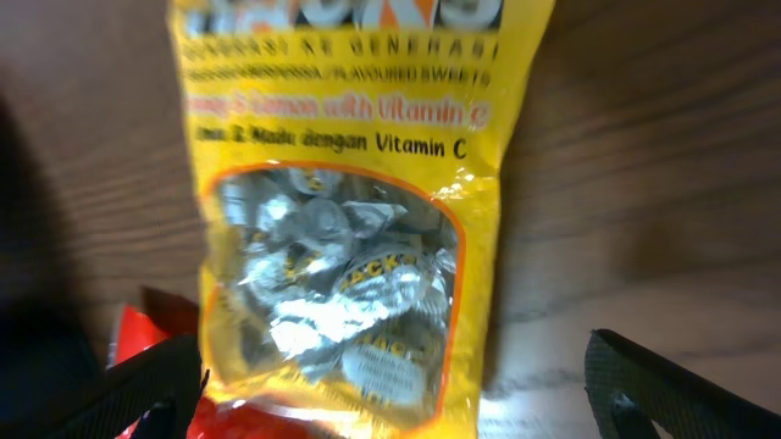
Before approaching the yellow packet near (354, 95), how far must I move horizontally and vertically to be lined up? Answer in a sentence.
Getting the TCP in line with the yellow packet near (354, 95) takes 0.3 in to the left and 2.3 in up.
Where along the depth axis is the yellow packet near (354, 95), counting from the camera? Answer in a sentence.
Looking through the camera, the yellow packet near (354, 95) is about 3.9 in away.
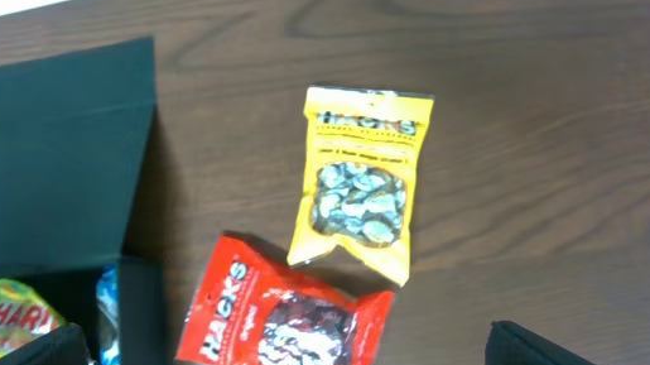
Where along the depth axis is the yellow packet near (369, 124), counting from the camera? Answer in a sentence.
Looking through the camera, the yellow packet near (369, 124) is about 14.5 in away.
